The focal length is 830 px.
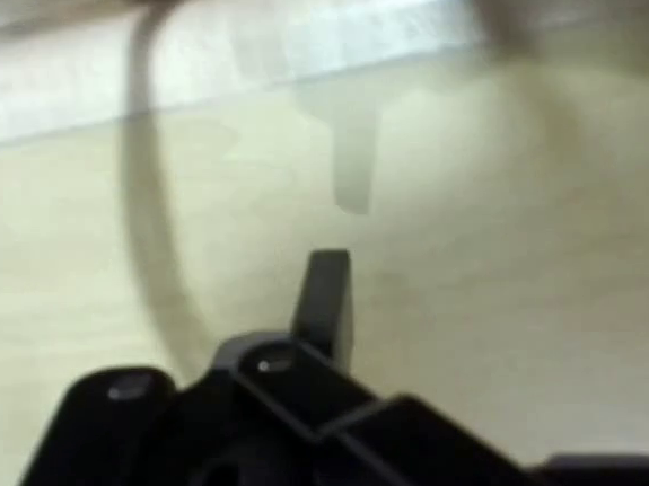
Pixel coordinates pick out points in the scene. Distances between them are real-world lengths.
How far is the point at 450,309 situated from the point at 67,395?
0.10 metres

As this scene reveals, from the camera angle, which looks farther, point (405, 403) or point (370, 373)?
point (370, 373)

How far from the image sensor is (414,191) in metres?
0.19

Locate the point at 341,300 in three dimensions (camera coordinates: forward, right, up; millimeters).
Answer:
(137, 3, -9)

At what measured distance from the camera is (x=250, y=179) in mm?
207

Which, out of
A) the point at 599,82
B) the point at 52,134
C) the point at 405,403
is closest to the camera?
the point at 405,403

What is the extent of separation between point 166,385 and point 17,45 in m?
0.14

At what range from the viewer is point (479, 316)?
0.19m

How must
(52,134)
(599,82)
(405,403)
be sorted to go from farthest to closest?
(52,134) → (599,82) → (405,403)

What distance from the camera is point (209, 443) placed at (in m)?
0.12

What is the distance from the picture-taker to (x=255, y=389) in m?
0.11

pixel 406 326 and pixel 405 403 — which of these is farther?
pixel 406 326

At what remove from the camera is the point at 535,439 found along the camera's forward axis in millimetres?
190

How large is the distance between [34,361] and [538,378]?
0.13m

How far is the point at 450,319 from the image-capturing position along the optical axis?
0.634 feet

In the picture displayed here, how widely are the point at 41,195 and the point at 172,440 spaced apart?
133 mm

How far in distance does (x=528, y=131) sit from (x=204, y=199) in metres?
0.08

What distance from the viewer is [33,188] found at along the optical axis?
22.6cm

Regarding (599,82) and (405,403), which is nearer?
(405,403)

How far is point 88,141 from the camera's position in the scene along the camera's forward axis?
21.9 centimetres

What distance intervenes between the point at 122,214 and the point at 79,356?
1.61 inches

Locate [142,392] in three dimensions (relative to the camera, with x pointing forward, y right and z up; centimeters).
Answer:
(11.0, -2.3, -1.9)

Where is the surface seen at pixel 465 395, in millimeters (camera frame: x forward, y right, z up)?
(195, 33, -36)
